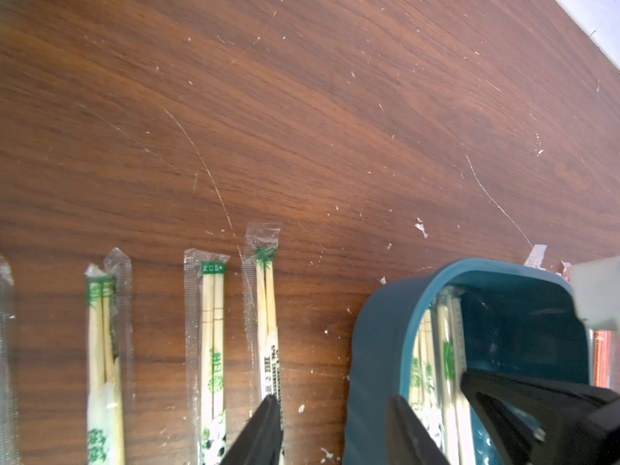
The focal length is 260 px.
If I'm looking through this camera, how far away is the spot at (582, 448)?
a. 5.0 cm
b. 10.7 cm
b
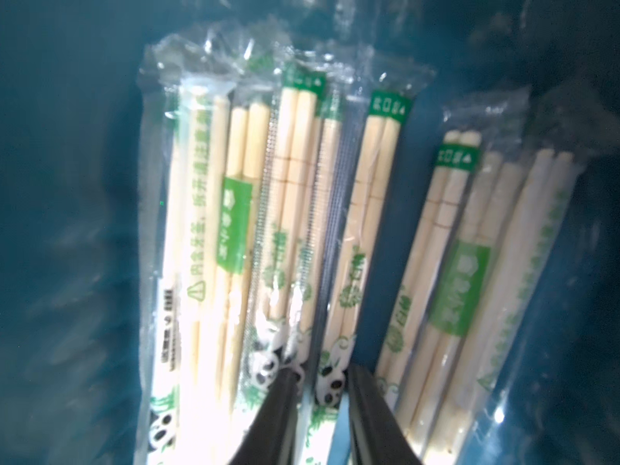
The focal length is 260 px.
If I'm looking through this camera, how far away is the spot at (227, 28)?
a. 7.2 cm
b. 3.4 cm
a
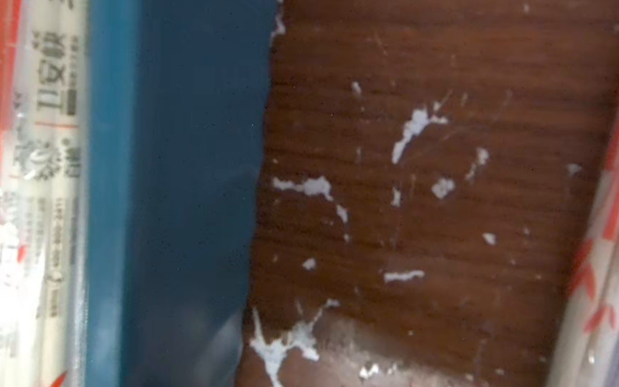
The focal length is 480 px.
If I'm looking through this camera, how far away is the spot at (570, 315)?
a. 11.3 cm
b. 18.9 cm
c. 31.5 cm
a
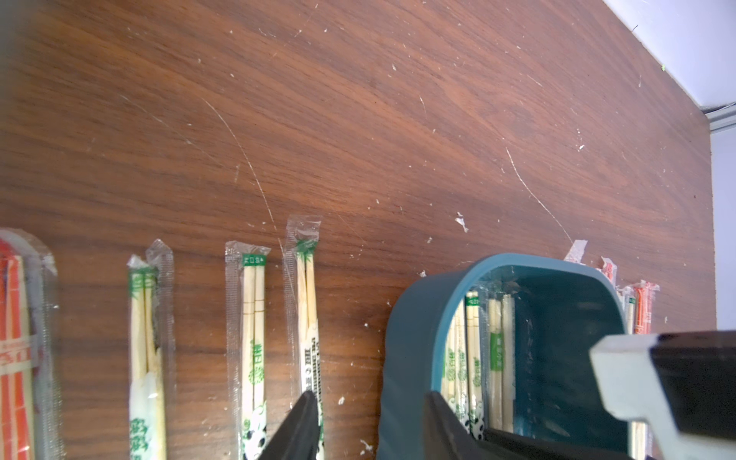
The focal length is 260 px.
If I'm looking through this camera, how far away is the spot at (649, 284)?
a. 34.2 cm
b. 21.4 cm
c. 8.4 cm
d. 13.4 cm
a
